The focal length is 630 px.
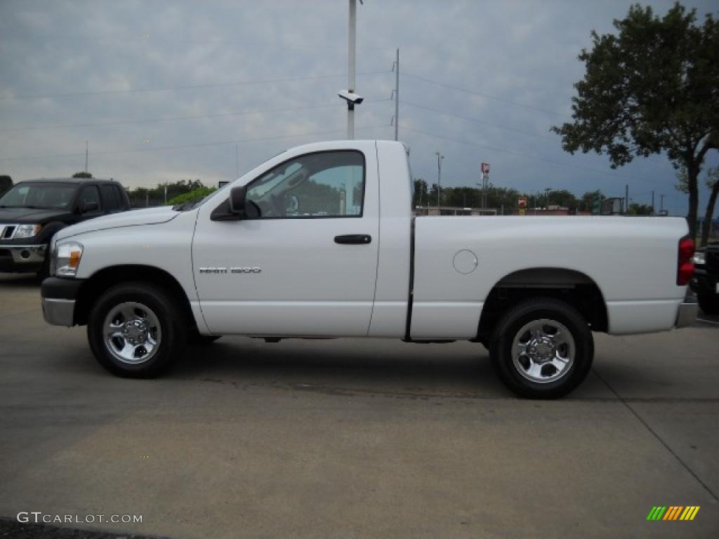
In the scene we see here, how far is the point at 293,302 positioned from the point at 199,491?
1.98 meters

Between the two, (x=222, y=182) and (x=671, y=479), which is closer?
(x=671, y=479)

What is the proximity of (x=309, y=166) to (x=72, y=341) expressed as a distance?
12.1 feet

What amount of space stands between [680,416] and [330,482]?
2830mm

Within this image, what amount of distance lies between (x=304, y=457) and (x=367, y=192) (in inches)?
86.9

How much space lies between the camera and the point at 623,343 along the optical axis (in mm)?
7512

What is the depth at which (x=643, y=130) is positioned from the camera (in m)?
21.2

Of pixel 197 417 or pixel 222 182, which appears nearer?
pixel 197 417

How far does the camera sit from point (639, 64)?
21.0 meters

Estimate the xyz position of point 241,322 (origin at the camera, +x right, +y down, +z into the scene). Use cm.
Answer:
(-97, 43, 517)

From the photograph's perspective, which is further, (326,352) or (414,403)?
(326,352)

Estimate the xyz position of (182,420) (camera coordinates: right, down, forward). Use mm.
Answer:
(-1236, 1054, 4430)

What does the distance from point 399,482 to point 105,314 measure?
3.05m

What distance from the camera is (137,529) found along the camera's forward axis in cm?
296

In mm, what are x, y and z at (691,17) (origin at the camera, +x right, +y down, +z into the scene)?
(10988, -8319, 20922)

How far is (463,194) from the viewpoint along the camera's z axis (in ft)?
53.2

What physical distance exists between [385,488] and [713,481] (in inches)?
73.2

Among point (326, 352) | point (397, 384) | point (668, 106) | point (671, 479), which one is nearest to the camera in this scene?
point (671, 479)

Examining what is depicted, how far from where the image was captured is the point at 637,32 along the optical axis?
21047mm

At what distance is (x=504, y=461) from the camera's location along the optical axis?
381 cm

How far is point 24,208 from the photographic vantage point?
11672 millimetres

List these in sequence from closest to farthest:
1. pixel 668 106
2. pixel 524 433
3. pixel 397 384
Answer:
pixel 524 433, pixel 397 384, pixel 668 106

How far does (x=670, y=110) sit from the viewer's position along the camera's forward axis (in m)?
20.6
